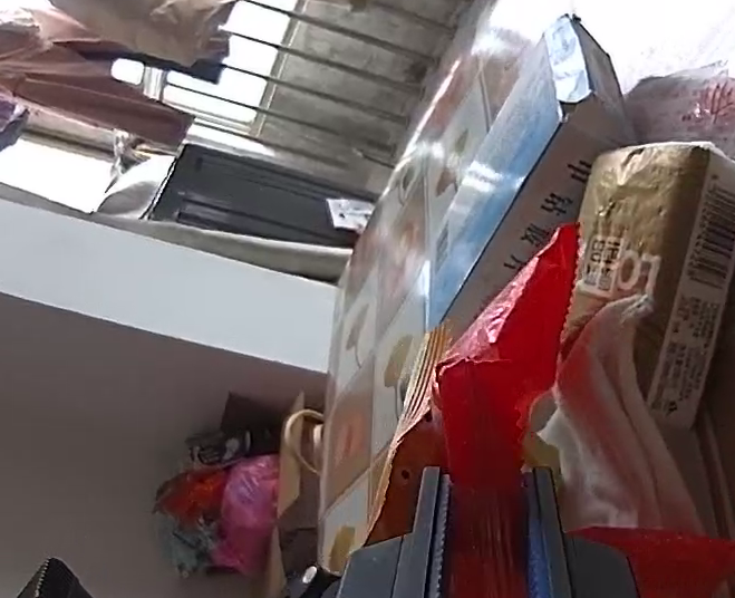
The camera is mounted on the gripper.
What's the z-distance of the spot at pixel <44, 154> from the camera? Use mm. 2855
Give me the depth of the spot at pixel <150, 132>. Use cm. 214.1
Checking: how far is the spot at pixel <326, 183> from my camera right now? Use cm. 218.9
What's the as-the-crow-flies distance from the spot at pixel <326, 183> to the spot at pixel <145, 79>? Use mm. 919
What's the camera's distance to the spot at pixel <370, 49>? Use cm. 258.4
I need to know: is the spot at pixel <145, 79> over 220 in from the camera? no
